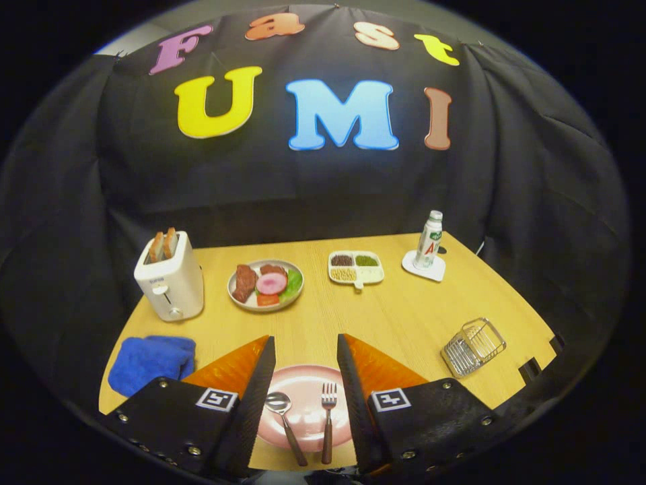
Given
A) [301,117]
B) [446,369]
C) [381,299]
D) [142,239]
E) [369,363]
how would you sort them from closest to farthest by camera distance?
[369,363]
[446,369]
[381,299]
[301,117]
[142,239]

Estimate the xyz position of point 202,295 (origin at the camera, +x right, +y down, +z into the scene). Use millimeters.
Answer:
(-301, 149, 478)

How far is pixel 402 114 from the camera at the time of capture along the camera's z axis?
1.970 feet

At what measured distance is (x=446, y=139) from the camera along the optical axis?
664mm

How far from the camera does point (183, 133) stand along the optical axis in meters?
0.507

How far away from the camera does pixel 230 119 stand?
0.526 m

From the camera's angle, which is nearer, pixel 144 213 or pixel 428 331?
pixel 428 331

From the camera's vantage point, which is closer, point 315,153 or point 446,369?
point 446,369

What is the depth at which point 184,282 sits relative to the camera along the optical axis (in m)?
0.381

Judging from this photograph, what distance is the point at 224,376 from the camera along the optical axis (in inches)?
3.16

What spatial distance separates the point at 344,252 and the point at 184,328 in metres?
0.546

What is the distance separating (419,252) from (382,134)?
451 millimetres

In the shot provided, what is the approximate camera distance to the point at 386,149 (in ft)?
2.168

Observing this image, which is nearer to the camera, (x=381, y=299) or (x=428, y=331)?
(x=428, y=331)

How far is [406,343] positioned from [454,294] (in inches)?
10.09

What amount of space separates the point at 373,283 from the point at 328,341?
247 mm

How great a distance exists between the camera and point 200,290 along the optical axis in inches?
18.98

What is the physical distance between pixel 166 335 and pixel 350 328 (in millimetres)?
418

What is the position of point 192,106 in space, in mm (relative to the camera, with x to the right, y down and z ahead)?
(-395, -496, 469)

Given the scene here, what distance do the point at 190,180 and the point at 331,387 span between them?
739 mm

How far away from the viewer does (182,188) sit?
0.601 meters

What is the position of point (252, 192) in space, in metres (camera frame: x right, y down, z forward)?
(-0.222, -0.183, 0.665)

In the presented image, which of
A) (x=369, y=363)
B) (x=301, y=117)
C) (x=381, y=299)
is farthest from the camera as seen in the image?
(x=301, y=117)
